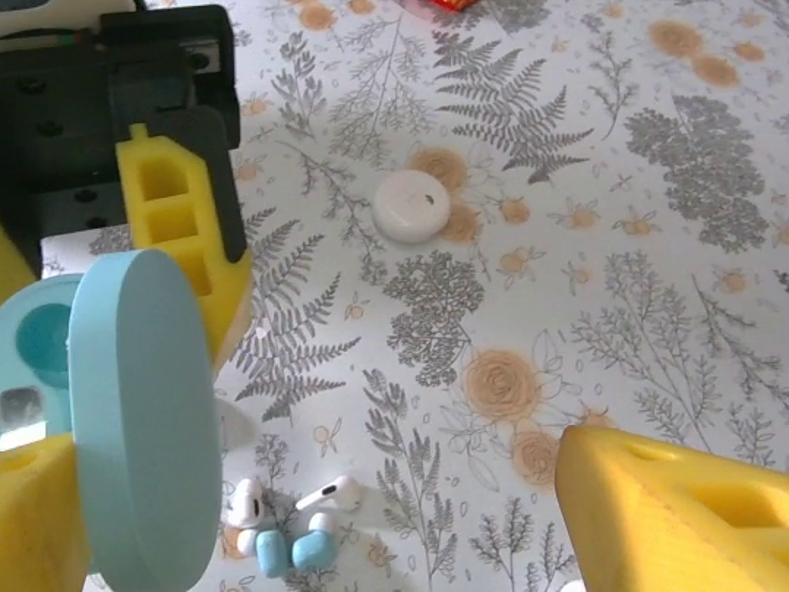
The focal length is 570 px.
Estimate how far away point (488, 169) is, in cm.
39.1
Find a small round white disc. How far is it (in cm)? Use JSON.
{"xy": [410, 200], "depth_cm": 35.6}
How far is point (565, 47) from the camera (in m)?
0.447
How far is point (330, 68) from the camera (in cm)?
44.0
